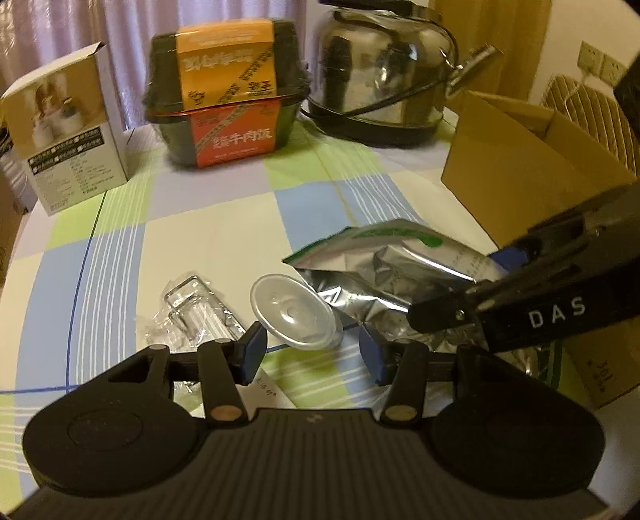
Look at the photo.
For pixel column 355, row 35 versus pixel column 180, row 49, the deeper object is pixel column 355, row 35.
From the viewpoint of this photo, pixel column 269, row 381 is 6.6 inches away.
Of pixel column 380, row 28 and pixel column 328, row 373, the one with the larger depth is pixel column 380, row 28.
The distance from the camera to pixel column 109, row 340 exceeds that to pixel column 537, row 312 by 4.8 inches.
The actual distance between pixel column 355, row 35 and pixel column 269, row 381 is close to 15.7 inches.
